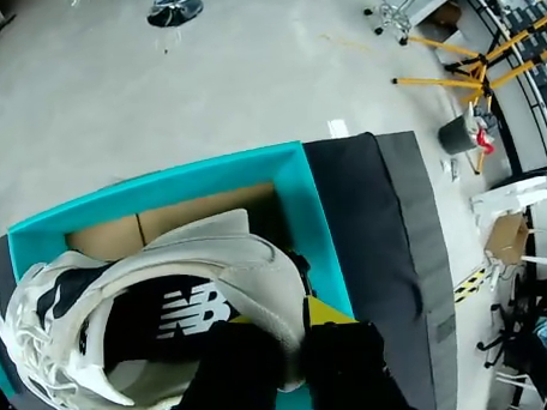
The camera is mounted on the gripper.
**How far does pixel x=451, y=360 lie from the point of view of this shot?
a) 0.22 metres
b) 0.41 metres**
b) 0.41 metres

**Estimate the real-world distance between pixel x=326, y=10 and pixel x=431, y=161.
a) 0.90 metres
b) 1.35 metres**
b) 1.35 metres

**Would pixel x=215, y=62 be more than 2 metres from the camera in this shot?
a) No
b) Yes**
a) No

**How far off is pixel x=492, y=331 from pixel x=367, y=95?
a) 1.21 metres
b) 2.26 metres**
b) 2.26 metres

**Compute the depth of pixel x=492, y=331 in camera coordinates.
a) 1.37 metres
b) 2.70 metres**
a) 1.37 metres

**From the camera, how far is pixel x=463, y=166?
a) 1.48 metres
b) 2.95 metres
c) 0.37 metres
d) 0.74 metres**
a) 1.48 metres

